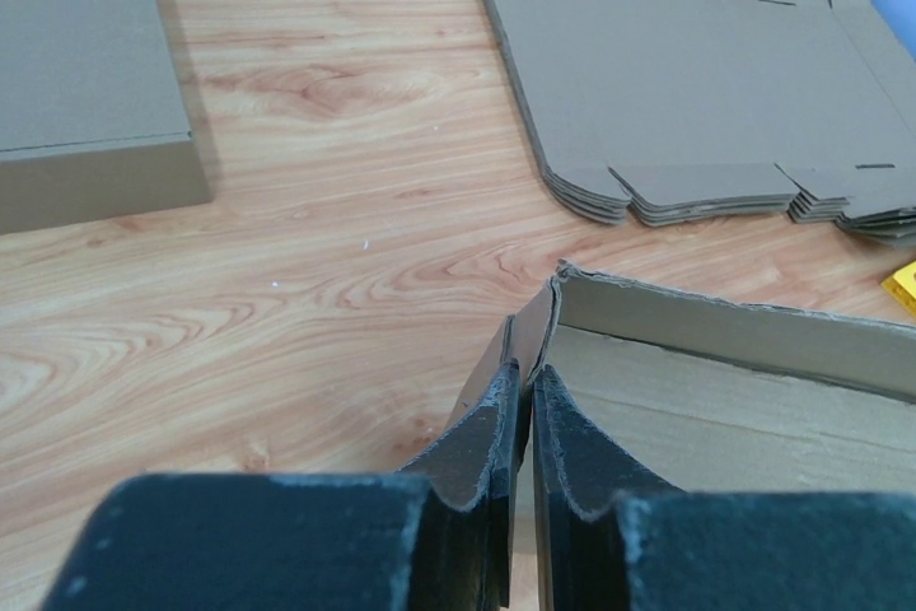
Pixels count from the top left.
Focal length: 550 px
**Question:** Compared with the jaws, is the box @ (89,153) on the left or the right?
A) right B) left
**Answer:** B)

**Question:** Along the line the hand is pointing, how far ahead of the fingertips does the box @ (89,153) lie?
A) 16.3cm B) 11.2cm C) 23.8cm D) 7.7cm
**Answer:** A)

